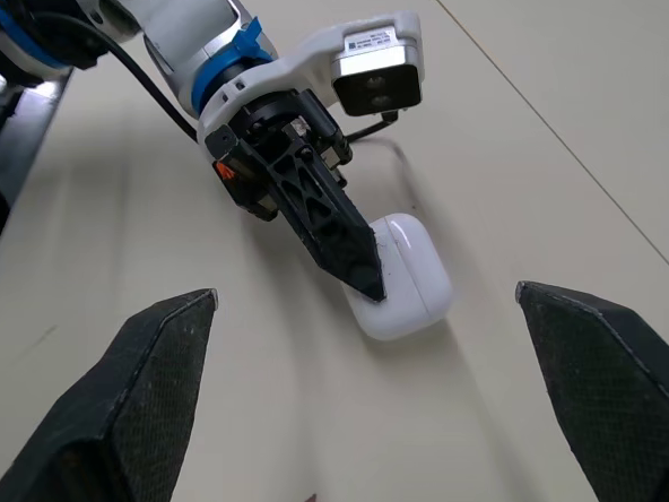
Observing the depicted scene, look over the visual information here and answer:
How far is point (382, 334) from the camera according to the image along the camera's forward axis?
20.5 centimetres

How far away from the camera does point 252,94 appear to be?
0.667 ft

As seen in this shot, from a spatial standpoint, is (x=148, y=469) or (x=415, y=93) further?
(x=415, y=93)

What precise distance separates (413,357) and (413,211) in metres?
0.106

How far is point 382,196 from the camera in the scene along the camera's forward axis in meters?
0.297

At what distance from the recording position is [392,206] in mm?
291

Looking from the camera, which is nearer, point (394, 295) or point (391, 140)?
point (394, 295)

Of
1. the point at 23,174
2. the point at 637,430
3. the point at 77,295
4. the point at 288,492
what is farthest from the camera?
the point at 23,174

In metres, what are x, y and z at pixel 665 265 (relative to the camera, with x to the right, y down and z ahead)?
(0.197, 0.008, 0.259)

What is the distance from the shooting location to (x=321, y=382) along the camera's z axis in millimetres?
212

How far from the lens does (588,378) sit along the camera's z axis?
0.076 meters

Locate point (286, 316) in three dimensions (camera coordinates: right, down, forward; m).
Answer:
(-0.026, 0.035, 0.236)

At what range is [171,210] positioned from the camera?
291 millimetres

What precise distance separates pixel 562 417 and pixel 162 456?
7.4cm

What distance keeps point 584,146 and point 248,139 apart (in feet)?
0.877

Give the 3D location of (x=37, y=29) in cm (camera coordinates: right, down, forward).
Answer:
(-16.4, -12.2, 24.2)

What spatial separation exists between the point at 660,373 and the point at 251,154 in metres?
0.171

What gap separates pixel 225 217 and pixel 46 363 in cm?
12.8

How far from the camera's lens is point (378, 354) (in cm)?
22.0

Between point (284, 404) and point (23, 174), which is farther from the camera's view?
point (23, 174)

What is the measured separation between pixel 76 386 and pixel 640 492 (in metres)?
0.084

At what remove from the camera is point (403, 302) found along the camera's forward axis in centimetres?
20.2

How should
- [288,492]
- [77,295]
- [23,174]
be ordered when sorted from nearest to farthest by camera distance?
[288,492] < [77,295] < [23,174]
